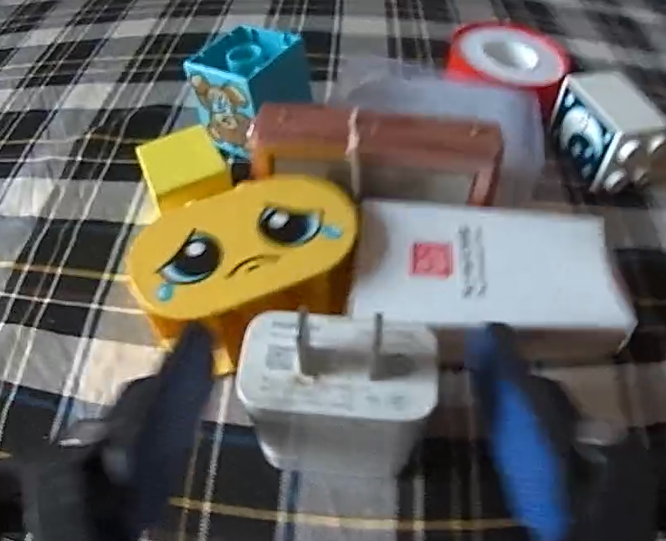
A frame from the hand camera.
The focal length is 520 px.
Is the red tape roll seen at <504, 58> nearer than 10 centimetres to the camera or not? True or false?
false
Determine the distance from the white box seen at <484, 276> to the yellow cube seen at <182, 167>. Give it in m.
0.095 metres
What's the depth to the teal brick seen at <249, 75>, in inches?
Estimated at 6.1 inches.
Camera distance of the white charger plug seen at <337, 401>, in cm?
Its depth is about 9.3 centimetres.
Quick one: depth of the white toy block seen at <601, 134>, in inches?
Approximately 6.7 inches.
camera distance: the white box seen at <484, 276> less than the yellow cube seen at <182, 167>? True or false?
true
